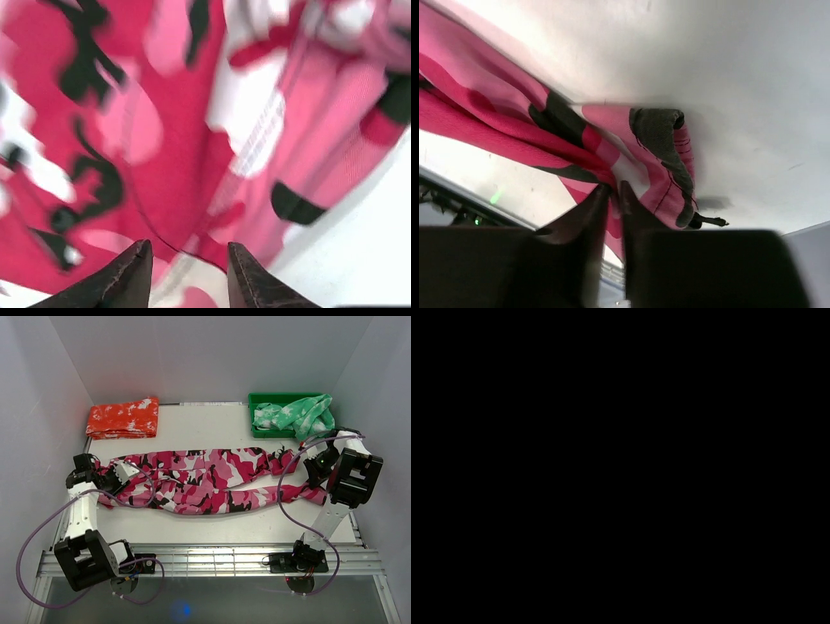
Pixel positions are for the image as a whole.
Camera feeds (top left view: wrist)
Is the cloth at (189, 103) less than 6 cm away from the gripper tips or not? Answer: No
